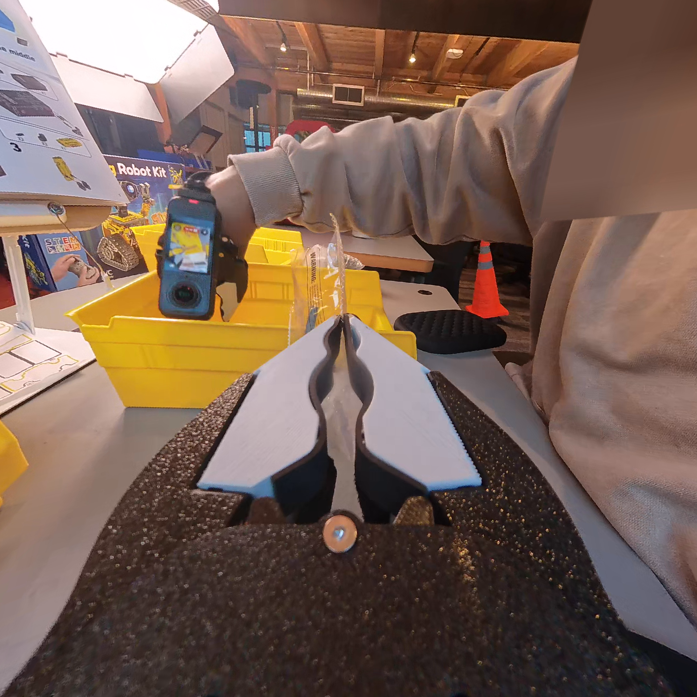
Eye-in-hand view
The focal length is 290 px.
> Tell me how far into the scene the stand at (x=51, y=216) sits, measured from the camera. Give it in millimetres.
about 285 mm
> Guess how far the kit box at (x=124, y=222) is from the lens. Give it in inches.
about 23.2 in
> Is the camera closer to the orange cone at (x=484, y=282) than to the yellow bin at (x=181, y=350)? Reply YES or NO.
NO
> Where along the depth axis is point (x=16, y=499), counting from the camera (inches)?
about 7.9 in
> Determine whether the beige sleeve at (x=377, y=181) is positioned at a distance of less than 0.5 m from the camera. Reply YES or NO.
YES
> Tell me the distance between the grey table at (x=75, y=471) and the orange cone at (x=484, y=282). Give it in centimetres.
about 264.0 cm
